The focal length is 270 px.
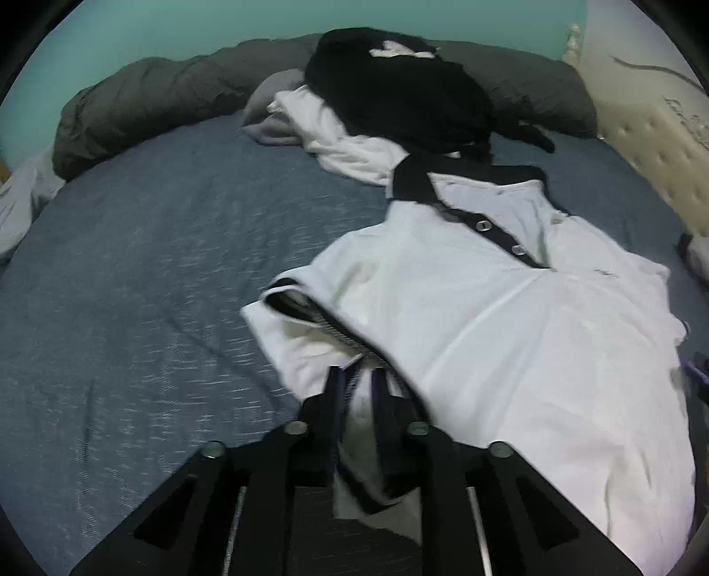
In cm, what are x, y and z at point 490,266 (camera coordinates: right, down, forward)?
(10.8, -2.9, 19.7)

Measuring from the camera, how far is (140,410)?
12.8 centimetres

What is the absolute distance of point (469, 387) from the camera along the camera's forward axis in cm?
14.1

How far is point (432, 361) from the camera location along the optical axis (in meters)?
0.151

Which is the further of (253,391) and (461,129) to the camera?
(461,129)

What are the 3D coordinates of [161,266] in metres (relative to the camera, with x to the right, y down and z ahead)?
(-0.179, -0.033, 0.205)

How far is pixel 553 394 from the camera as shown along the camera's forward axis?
139mm

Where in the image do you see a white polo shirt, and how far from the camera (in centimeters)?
(510, 310), 17.1 centimeters

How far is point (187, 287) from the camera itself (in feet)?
0.627

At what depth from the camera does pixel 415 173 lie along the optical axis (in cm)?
26.0

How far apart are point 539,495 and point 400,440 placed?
1.94 inches

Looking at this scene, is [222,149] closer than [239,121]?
Yes

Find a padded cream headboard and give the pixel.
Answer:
[665,155]

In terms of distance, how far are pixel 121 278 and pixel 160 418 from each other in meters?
0.161

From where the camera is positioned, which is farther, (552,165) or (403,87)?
(552,165)

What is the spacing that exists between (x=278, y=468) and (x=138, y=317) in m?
0.193

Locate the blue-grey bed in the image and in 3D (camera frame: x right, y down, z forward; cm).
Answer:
(133,266), at (-22.2, -3.6, 20.6)

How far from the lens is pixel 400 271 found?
18.1 centimetres

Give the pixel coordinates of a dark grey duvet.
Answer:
(155, 102)

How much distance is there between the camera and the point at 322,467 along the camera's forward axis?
6.7 cm

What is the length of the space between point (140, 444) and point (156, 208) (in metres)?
0.283
